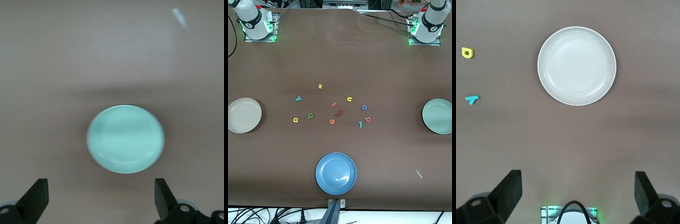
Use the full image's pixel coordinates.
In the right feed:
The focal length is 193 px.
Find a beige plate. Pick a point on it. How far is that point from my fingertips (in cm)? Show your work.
Where the fingertips would meet: at (579, 175), depth ≈ 16.4 cm
Beige plate: at (576, 65), depth ≈ 50.1 cm
Ahead = object depth - fingertip depth = 50.1 - 16.4 = 33.7 cm
Right of the fingertips ≈ -3.1 cm
Down from the fingertips ≈ -16.2 cm
Distance = sqrt(ahead^2 + right^2 + down^2) = sqrt(33.7^2 + (-3.1)^2 + (-16.2)^2) = 37.5 cm
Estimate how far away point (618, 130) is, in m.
0.569
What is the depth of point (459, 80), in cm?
50.7
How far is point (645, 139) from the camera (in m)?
0.582
